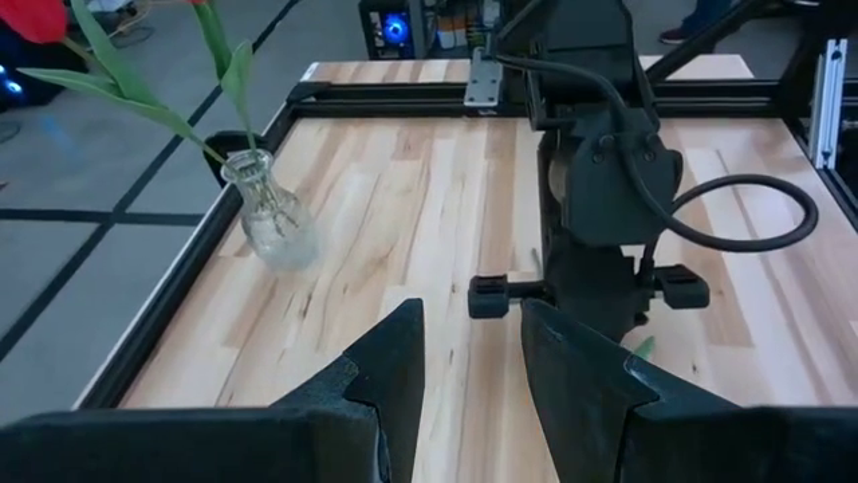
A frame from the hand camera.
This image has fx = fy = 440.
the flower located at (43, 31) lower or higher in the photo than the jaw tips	higher
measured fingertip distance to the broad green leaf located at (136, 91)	320 mm
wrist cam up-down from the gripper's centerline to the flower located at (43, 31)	up: 87 mm
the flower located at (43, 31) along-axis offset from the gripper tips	179 mm
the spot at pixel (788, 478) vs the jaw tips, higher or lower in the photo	lower
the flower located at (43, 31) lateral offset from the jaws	left: 237 mm
